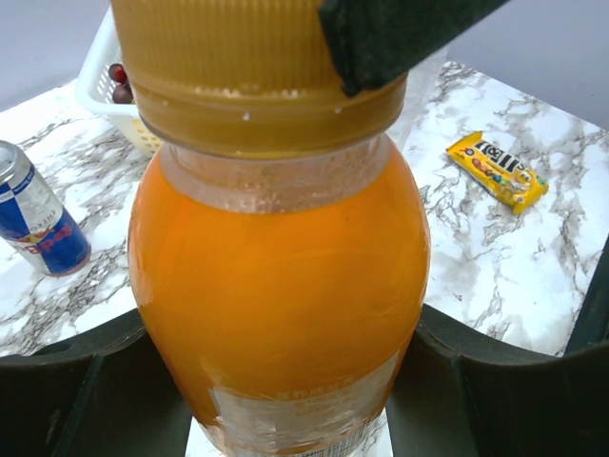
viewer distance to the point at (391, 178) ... 6.8 cm
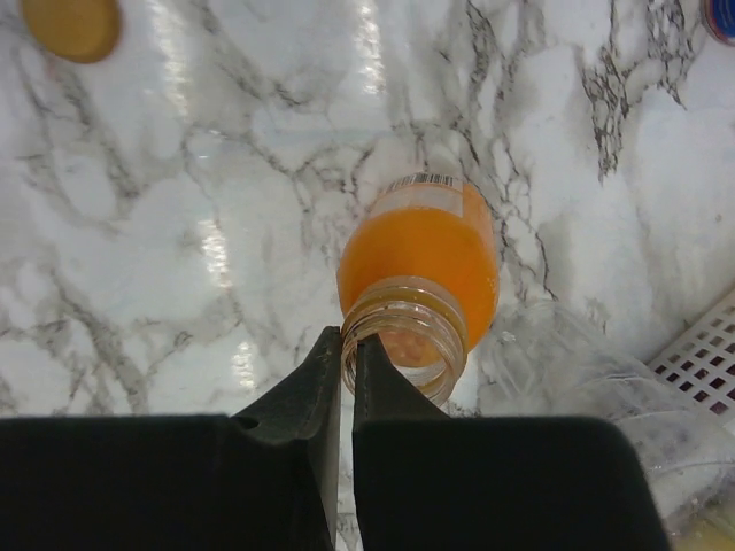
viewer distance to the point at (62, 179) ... 23.6 cm
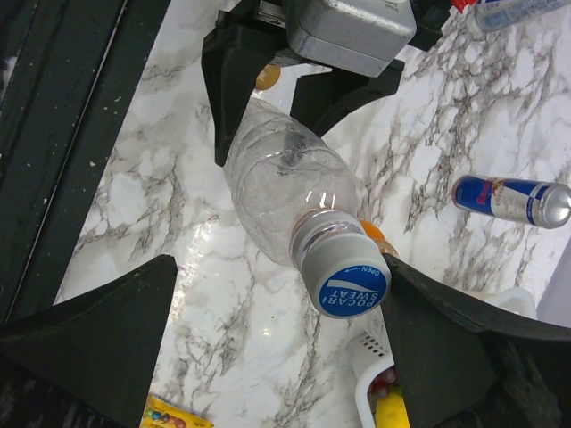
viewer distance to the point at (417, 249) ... 50.0 cm
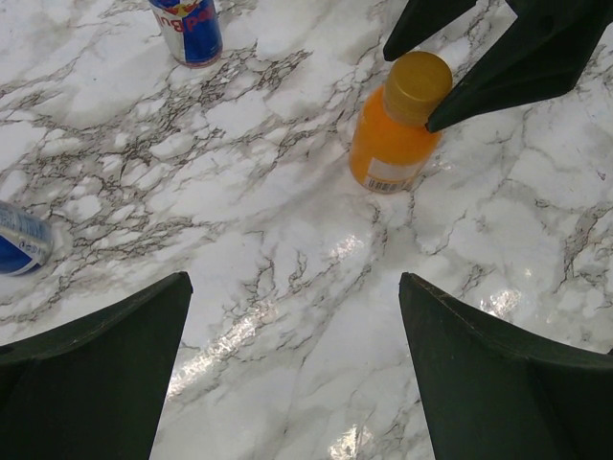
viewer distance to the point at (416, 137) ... 25.4 cm
